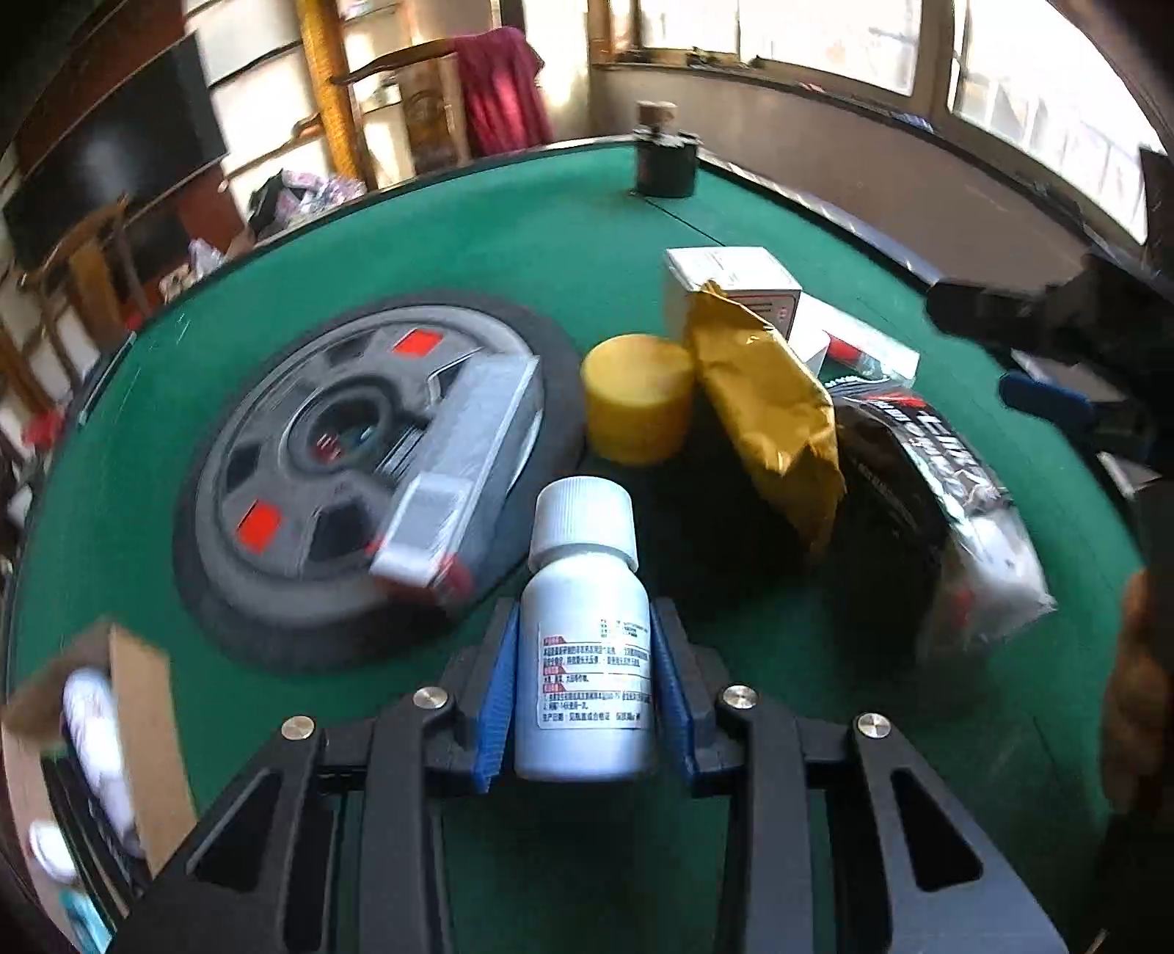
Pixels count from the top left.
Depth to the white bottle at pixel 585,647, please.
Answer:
9.4 centimetres
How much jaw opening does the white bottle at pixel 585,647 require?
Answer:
3.0 centimetres
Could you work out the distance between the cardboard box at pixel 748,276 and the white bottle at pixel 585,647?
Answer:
14.1 centimetres
